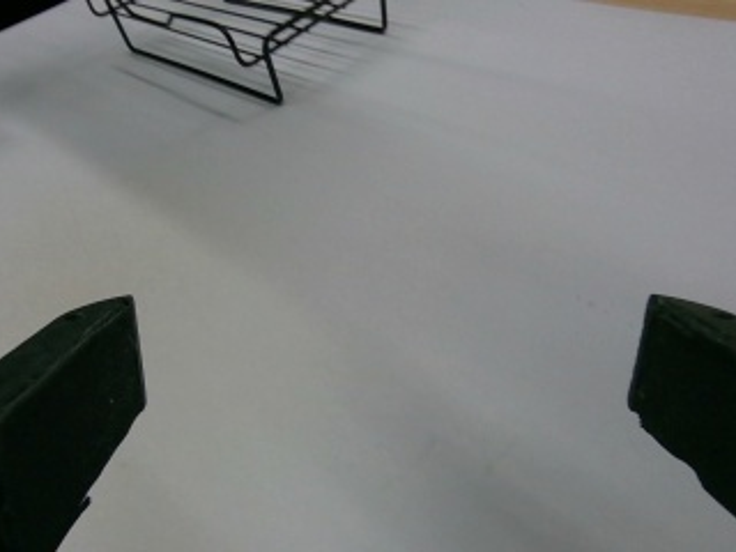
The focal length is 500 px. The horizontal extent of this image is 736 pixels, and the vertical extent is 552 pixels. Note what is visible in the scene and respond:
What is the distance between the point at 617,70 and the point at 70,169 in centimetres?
33.4

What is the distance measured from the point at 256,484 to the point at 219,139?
0.704 feet

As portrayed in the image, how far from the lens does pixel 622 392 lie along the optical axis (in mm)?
166

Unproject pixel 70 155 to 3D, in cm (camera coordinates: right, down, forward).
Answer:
(-19.6, -8.0, 31.7)

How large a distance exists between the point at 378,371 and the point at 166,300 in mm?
104

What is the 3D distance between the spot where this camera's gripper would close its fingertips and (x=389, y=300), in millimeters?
91

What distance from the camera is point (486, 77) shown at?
0.304 metres

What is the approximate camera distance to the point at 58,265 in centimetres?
24.5

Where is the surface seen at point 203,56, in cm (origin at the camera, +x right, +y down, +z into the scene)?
(-13.0, -17.3, 38.5)

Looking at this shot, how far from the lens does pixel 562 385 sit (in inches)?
6.73

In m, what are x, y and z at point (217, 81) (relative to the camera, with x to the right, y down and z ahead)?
(-0.109, -0.140, 0.353)

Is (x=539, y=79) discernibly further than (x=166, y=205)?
Yes

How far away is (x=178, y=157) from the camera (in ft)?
0.967

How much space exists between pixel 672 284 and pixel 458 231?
0.083m

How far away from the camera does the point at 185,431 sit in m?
0.177

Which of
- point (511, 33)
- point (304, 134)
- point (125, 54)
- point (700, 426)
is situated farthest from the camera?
point (125, 54)

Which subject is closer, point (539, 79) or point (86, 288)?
point (86, 288)

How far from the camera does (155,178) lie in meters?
0.284

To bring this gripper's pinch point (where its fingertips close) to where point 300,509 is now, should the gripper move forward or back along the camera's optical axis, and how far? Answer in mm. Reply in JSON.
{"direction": "forward", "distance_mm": 42}

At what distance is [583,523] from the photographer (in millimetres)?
143

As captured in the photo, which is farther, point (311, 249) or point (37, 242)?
point (37, 242)

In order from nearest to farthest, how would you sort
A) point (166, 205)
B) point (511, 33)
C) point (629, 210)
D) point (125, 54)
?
point (629, 210) < point (166, 205) < point (511, 33) < point (125, 54)

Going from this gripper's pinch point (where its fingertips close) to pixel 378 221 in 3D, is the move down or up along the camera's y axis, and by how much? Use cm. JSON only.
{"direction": "up", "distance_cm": 3.2}

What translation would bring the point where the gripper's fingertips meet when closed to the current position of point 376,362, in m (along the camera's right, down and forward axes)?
(0.000, 0.025, 0.073)

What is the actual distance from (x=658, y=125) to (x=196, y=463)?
0.852ft

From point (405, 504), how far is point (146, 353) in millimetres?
121

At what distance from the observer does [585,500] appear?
0.147m
